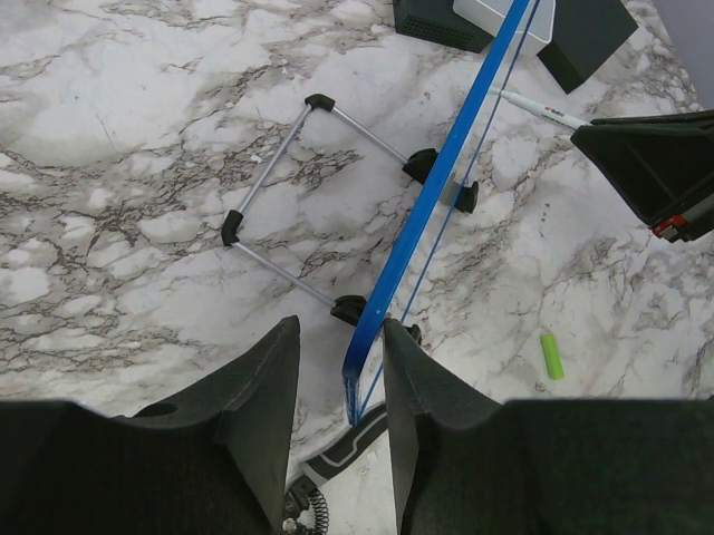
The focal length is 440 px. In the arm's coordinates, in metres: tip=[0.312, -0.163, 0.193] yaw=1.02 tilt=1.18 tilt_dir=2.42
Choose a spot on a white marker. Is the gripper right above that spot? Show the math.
White marker: at (531, 106)
Going straight down, the gripper lands at: (340, 328)
Offset right in the picture: about 0.175 m
Offset up in the picture: about 0.186 m
Picture right, in the arm's axes = (cos(yaw), sin(yaw)) = (cos(1.02), sin(1.02)) = (0.523, 0.852)
Picture up, in the arm's axes = (-sin(yaw), cos(yaw)) = (-0.852, 0.523)
Move = offset right * picture right + offset up * picture up = 0.175 * (0.523, 0.852) + 0.186 * (-0.852, 0.523) = (-0.067, 0.246) m
Target = tip + move = (0.312, -0.163) + (-0.067, 0.246) = (0.245, 0.083) m
Length of the move = sqrt((-0.067)^2 + 0.246^2) = 0.255 m
Lined up (within 0.02 m)? 0.255 >= 0.02, so no
